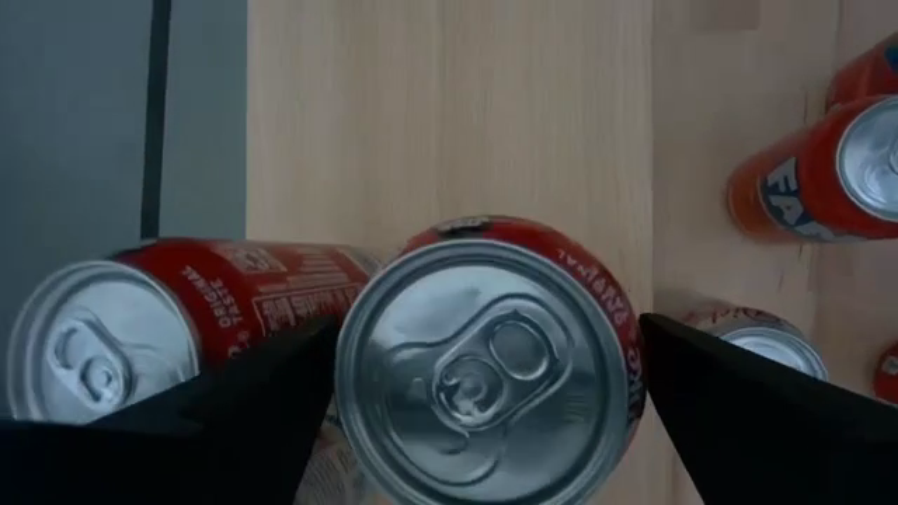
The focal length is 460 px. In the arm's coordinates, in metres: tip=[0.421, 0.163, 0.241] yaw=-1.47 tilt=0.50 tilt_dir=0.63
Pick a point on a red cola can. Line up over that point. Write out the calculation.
Red cola can: pixel (483, 368)
Going straight down, the gripper lands at: (494, 335)
Gap right in the picture ≈ 0.004 m
Gap up in the picture ≈ -0.002 m
Picture right, in the arm's axes = (cos(yaw), sin(yaw)) = (cos(-1.47), sin(-1.47)) = (0.101, -0.995)
Picture up, in the arm's axes = (-sin(yaw), cos(yaw)) = (0.995, 0.101)
Move = gap right × picture right + gap up × picture up = 0.004 × (0.101, -0.995) + (-0.002) × (0.995, 0.101) = (-0.002, -0.004) m
Target = tip + move = (0.421, 0.163) + (-0.002, -0.004) = (0.419, 0.159) m
Distance to move = √((-0.002)² + (-0.004)²) = 0.004 m
Already lined up (within 0.02 m)? 0.004 < 0.02, so yes
